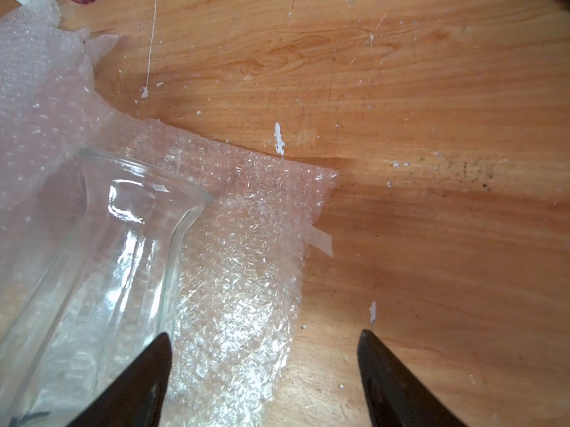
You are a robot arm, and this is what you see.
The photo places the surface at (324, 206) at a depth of 18.4cm.
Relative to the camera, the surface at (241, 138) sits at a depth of 21.2cm.
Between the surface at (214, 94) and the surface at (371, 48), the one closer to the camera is the surface at (371, 48).
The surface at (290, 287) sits 18.1cm from the camera.
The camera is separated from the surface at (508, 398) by 14.2cm.
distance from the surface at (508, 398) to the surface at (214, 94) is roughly 29.1cm
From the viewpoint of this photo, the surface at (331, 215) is 18.2cm away.
